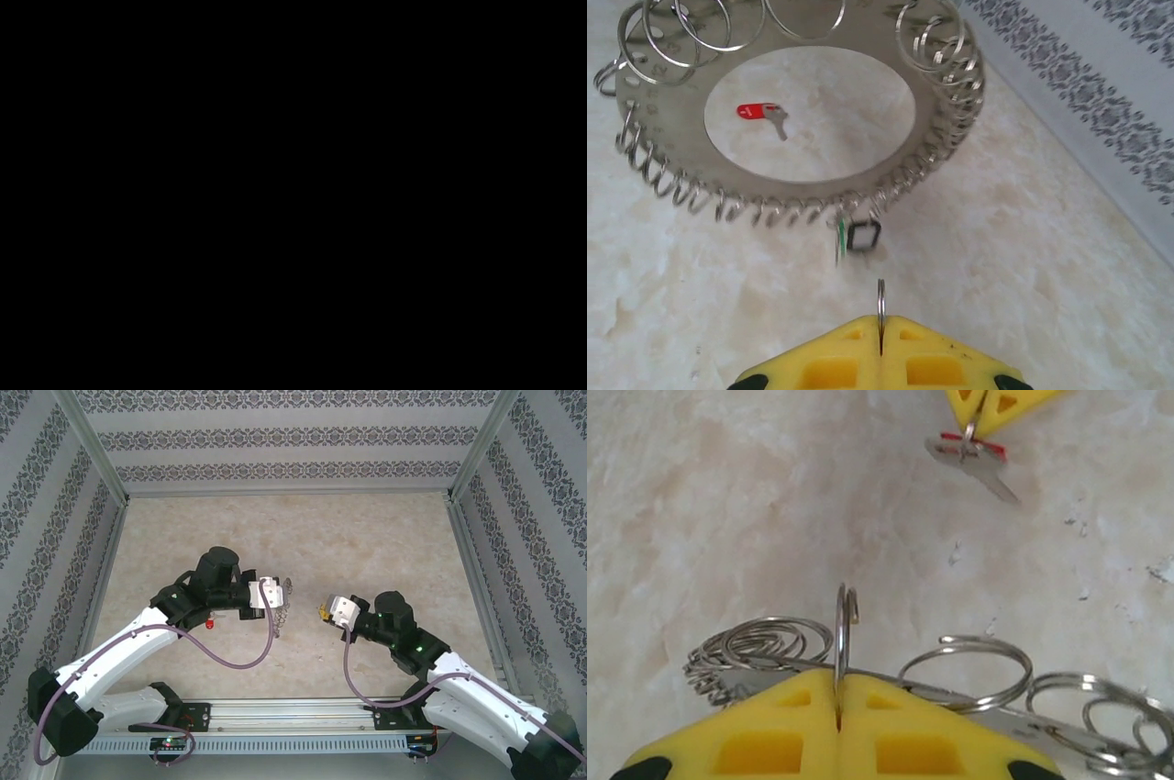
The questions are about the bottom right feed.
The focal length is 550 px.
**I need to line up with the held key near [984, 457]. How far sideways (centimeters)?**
right 4.5 cm

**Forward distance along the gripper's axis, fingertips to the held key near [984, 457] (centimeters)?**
about 9.2 cm

